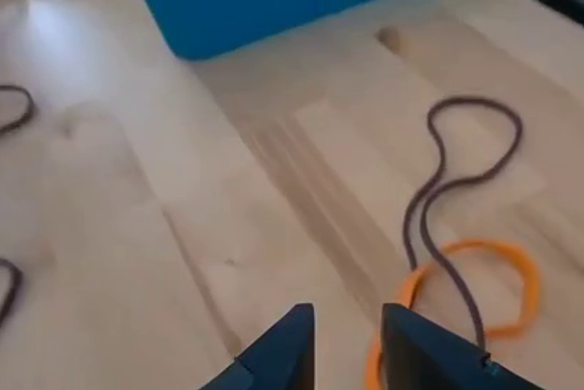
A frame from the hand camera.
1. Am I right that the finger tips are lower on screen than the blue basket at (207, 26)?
yes
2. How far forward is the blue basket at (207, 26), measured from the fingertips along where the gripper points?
16.2 cm
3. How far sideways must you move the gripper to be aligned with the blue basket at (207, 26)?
left 6.5 cm
